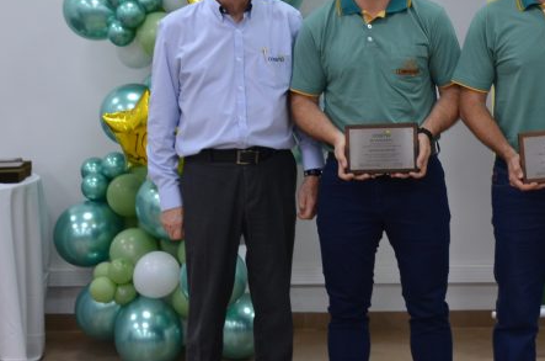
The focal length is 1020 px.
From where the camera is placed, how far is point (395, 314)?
5002 mm

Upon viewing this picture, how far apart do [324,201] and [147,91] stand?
1508 mm

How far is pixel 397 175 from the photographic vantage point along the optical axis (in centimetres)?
300

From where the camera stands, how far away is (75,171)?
17.2ft

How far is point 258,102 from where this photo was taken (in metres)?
3.22

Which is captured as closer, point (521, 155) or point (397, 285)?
point (521, 155)

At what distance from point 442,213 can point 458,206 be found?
5.89 ft

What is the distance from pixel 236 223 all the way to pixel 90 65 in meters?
2.16

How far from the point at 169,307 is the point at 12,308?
0.64 meters

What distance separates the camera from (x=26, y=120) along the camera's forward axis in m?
5.26

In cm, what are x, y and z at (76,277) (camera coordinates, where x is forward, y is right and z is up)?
(524, -94, -47)

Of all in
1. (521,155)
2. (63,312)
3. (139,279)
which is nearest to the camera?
(521,155)

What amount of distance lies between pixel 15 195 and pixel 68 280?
74cm

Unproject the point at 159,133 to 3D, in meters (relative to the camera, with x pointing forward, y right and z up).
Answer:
(3.33, -0.36, 0.15)

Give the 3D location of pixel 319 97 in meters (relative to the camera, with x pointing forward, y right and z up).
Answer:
(3.37, 0.15, 0.27)

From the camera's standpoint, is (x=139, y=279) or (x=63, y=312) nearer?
(x=139, y=279)

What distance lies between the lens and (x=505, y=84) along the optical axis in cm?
300

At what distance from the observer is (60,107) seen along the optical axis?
17.1 feet

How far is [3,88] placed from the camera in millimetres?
5255

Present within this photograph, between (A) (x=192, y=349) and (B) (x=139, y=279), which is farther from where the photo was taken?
(B) (x=139, y=279)

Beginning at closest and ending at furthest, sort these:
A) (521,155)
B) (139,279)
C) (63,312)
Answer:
(521,155) → (139,279) → (63,312)

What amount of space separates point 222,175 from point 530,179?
963mm

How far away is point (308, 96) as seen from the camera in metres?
3.20
